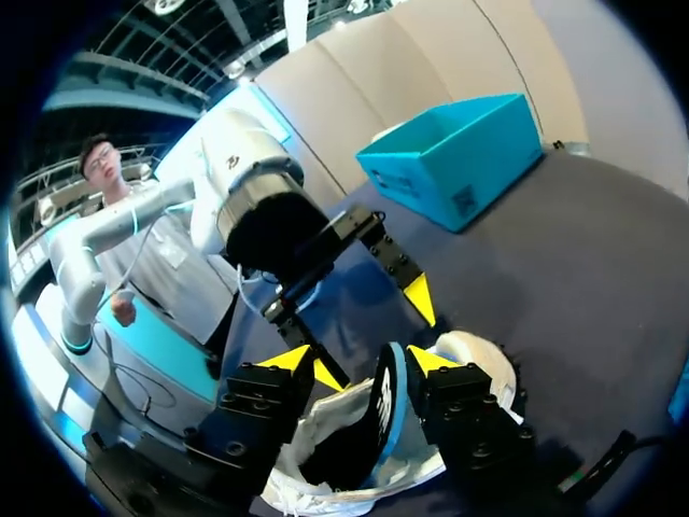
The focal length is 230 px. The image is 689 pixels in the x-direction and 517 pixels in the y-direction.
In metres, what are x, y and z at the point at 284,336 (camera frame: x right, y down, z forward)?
(-0.066, 0.063, 0.184)

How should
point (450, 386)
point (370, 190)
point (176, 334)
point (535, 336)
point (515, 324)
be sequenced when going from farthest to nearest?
point (176, 334) > point (370, 190) > point (515, 324) > point (535, 336) > point (450, 386)

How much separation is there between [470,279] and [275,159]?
0.269 metres

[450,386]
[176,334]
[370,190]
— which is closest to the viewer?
[450,386]

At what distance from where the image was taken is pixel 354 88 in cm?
149.2

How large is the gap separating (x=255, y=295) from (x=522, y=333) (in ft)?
2.394

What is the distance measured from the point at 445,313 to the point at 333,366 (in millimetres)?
155

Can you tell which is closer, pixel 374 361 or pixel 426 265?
pixel 374 361

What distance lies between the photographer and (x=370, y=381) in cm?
14.7

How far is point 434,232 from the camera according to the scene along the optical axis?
38.2 centimetres

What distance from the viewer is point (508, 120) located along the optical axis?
269 mm

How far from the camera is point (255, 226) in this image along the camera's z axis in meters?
0.132

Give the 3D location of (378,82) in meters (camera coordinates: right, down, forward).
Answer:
(0.157, -1.566, 1.483)

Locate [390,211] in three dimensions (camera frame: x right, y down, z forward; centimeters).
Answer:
(7.3, -12.9, 53.8)

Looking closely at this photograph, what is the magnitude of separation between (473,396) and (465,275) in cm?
23.8

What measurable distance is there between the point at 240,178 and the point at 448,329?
0.275m

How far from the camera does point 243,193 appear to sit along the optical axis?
0.124 m

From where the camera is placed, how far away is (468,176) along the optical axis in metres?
0.300

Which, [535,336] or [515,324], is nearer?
[535,336]

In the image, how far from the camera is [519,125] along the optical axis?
10.94 inches

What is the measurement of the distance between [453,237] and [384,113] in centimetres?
182.0

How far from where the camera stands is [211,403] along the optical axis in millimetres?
1708

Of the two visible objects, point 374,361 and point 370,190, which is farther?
point 370,190
